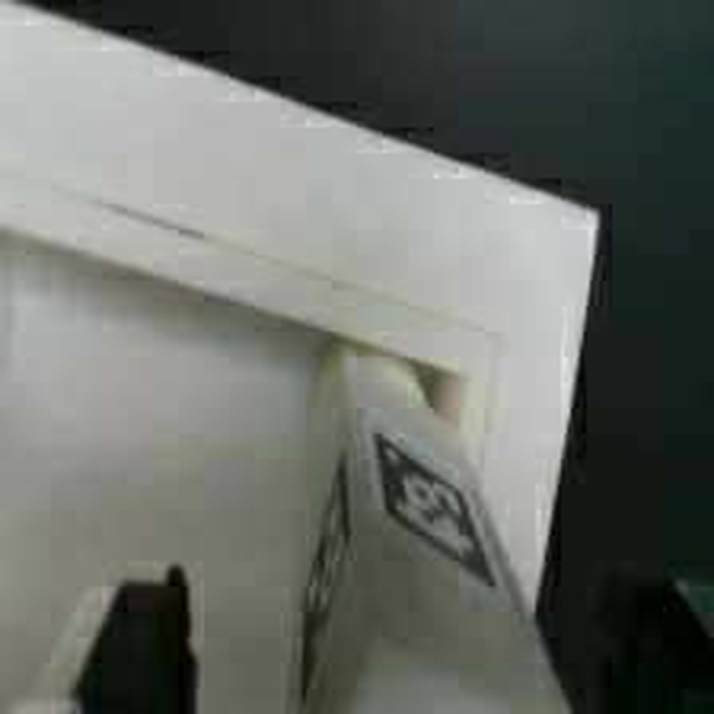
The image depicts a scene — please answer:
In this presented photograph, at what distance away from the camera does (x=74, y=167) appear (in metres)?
0.106

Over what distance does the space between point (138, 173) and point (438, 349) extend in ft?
0.230

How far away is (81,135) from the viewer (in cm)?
10.6

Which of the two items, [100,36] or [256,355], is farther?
[256,355]

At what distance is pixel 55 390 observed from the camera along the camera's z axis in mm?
139

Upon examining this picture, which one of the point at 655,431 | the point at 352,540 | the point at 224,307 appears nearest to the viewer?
the point at 352,540

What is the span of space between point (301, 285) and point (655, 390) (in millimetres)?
116

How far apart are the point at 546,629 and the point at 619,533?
2.9cm

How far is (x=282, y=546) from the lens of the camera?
0.496 feet

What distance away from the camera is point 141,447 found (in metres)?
0.143

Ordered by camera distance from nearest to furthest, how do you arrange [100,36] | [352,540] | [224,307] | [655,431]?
[352,540], [100,36], [224,307], [655,431]

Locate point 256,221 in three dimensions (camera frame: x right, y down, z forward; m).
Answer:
(-0.023, -0.016, 0.112)

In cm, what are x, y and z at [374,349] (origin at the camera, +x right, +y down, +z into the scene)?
(0.3, 0.0, 12.0)

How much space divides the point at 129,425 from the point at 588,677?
0.504 feet

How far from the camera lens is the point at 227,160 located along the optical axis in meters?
0.109

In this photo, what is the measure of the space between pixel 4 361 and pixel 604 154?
171mm

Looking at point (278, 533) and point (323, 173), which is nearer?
point (323, 173)

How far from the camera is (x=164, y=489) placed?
0.145 m

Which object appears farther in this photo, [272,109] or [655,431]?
[655,431]

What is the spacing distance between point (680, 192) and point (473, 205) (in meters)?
0.078

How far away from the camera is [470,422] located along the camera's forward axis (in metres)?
0.123

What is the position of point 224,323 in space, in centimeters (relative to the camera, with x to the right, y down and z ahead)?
(-3.8, -0.4, 14.0)

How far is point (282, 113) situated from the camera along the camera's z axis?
0.109m
